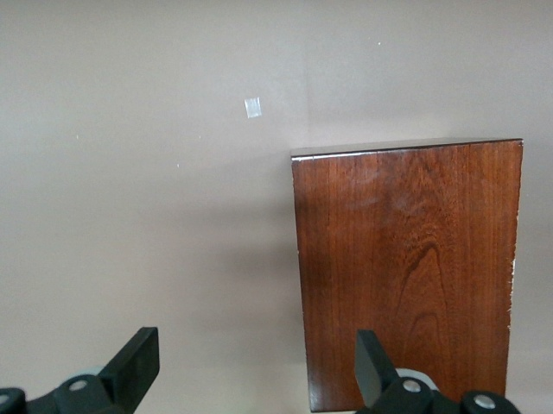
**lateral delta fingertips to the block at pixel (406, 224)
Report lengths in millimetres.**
right by 157

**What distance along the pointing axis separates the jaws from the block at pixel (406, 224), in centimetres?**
22.5

